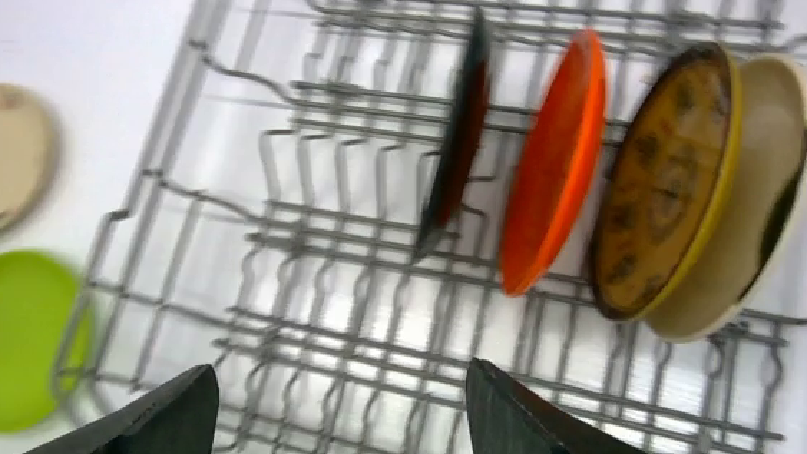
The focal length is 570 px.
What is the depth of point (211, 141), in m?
0.47
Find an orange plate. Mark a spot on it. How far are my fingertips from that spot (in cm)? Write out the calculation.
Where the fingertips would meet: at (341, 375), depth ≈ 14.9 cm
Orange plate: at (582, 98), depth ≈ 27.1 cm
Forward = object depth - fingertip depth = 27.1 - 14.9 = 12.2 cm
Right of the fingertips ≈ 11.2 cm
Down from the fingertips ≈ -11.8 cm
Total distance = √(forward² + right² + down²) = √(12.2² + 11.2² + (-11.8)²) = 20.3 cm
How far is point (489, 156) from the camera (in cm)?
40.4
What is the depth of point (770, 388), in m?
0.33
